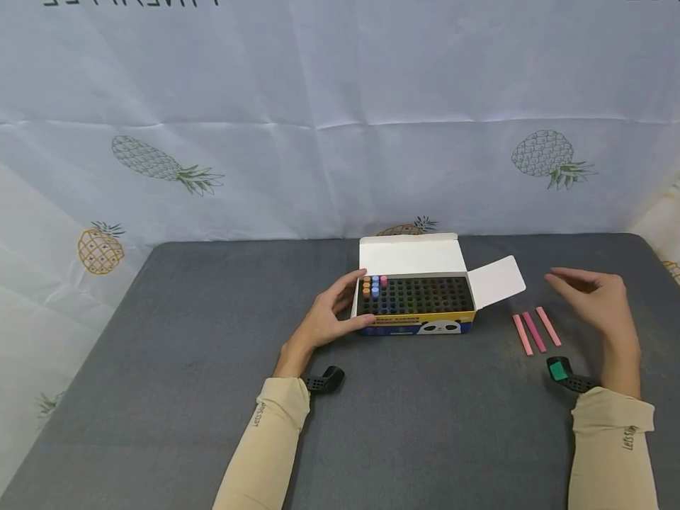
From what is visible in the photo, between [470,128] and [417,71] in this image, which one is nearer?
[417,71]

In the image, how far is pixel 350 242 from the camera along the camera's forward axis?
2.188 ft

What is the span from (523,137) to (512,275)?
9.12 inches

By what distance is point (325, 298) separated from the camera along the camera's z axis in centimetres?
50.6

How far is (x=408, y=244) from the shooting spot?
1.829 ft

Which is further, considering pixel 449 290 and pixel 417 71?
pixel 449 290

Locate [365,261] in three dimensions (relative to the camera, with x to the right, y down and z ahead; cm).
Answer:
(4.2, 1.2, 54.4)

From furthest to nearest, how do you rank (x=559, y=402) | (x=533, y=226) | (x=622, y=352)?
(x=533, y=226) → (x=559, y=402) → (x=622, y=352)

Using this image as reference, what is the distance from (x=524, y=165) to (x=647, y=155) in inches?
7.33

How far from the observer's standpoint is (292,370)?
459 mm

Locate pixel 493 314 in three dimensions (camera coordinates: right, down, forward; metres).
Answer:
(0.258, 0.113, 0.522)

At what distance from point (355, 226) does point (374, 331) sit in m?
0.239

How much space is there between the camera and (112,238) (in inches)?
27.93

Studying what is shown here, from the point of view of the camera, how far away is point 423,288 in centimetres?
51.0

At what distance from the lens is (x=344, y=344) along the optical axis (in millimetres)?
523

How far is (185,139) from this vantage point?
514 millimetres

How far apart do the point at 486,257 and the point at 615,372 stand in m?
0.309

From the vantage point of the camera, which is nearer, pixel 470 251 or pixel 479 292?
pixel 479 292

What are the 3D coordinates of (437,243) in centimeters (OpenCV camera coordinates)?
(16.9, -2.3, 54.9)

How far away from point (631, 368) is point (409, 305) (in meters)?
0.283

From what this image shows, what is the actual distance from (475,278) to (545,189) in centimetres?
23.2

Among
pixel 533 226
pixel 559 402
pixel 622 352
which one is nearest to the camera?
pixel 622 352

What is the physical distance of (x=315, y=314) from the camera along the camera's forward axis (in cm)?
49.2
